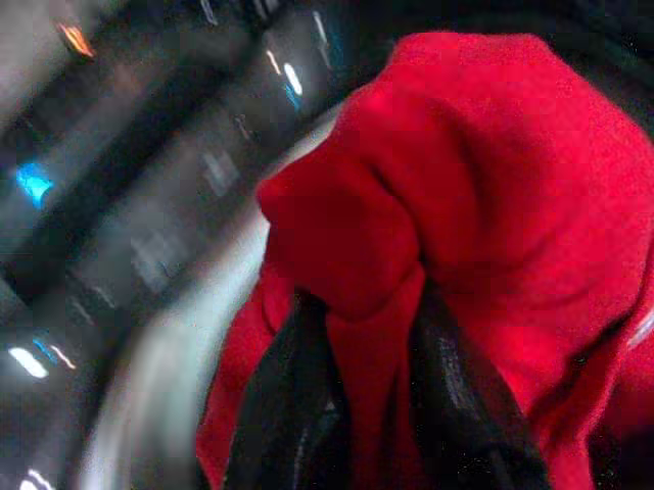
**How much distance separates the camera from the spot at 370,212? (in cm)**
7.0 centimetres

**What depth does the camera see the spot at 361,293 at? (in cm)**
7.0 centimetres

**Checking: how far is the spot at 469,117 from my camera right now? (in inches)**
2.9 inches

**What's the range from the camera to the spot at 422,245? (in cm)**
7.7 centimetres

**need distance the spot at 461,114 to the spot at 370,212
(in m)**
0.026 metres

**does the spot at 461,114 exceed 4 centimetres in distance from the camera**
yes

